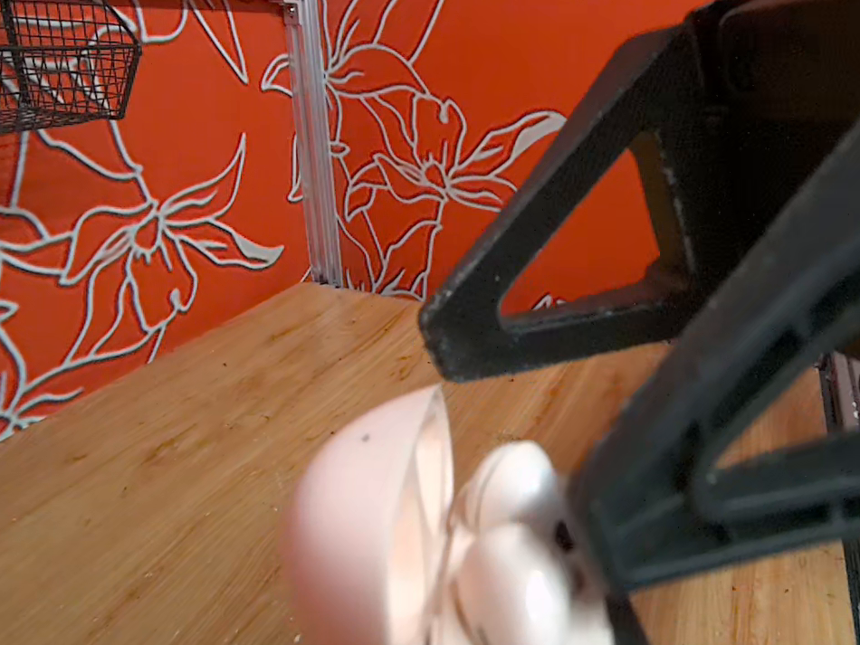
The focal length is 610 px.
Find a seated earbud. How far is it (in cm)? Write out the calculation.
Location: (515, 583)
Edge pixels: (458, 608), (570, 597)
Span in pixels = √((570 - 458)² + (608 - 597)²) = 113 px
Physical span ≈ 1.3 cm
Depth = focal length · physical span / span in pixels = 610 · 1.3 / 113 = 7.0 cm
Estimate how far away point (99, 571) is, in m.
0.419
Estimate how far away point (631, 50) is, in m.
0.150
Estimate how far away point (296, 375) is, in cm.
66.2
